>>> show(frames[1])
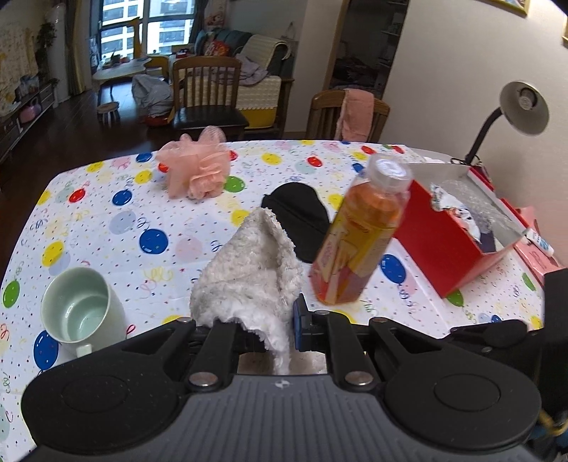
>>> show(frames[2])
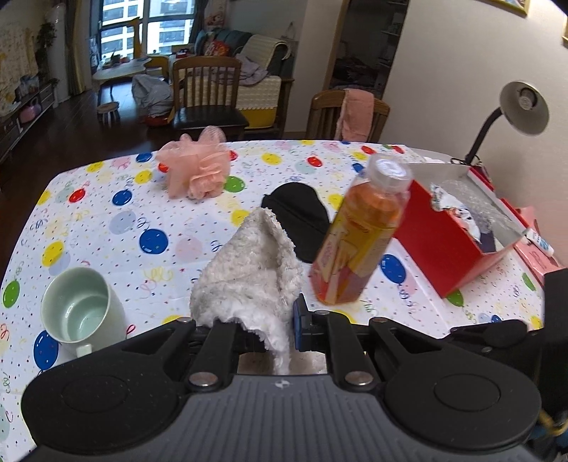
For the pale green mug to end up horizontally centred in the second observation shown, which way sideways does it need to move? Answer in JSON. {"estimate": "right"}
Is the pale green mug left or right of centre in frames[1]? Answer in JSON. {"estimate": "left"}
